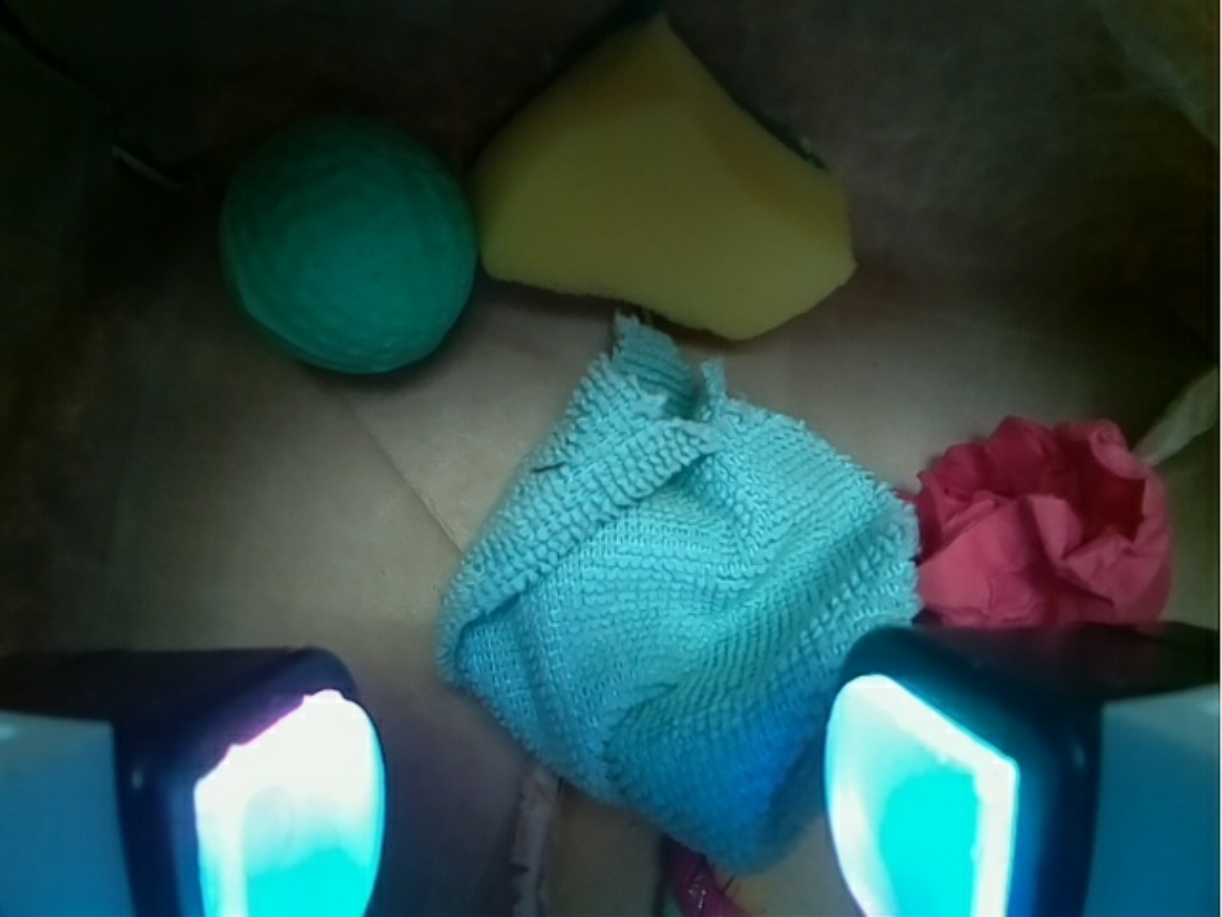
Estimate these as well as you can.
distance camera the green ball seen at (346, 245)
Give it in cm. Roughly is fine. The green ball seen at (346, 245) sits about 9 centimetres away.
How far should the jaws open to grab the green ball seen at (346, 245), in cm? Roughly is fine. About 4 centimetres.
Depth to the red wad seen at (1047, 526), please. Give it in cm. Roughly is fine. About 9 centimetres from the camera.
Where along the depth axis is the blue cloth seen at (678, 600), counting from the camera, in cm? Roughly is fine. Around 10 centimetres.
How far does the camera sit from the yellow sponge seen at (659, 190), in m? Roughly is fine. It's roughly 0.10 metres from the lens.
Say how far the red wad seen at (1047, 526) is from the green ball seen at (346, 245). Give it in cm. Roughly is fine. Somewhere around 11 centimetres.
